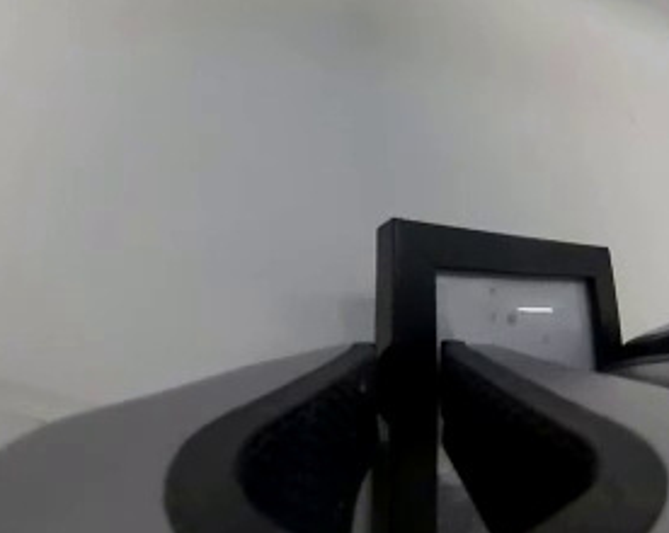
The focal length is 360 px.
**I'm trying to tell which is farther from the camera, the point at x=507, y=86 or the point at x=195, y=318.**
point at x=507, y=86

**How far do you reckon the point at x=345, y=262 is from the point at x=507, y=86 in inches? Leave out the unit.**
6.1

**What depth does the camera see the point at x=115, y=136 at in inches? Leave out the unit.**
6.3

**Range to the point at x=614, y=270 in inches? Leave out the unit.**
8.3

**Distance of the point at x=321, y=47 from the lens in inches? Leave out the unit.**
7.0

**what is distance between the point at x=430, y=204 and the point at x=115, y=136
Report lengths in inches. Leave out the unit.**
6.4

